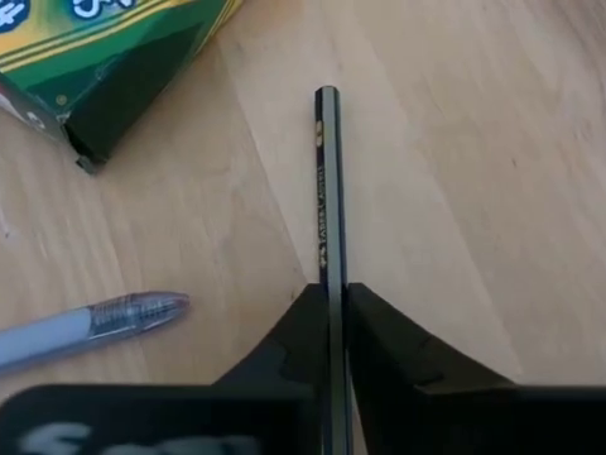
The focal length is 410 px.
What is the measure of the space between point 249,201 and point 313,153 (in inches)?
0.94

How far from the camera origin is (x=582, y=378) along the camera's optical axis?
110mm

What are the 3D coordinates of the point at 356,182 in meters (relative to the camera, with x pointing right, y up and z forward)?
(0.016, 0.013, 0.120)

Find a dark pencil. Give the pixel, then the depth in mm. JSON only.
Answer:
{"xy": [326, 190], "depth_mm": 116}

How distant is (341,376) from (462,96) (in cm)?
9.1

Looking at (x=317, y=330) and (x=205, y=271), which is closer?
(x=317, y=330)

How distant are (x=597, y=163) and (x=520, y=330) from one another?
58mm

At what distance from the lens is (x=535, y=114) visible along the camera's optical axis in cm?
12.8

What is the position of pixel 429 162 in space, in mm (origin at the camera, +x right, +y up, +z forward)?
(38, 19, 123)

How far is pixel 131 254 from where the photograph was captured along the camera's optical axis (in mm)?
112

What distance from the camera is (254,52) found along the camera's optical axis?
0.422 ft

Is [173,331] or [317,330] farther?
[173,331]

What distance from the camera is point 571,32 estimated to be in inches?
5.37

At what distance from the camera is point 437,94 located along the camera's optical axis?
12.8cm

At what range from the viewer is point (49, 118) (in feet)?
0.314

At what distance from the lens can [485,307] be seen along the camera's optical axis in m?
0.113

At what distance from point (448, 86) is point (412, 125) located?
19 mm

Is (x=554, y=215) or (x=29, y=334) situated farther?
(x=554, y=215)
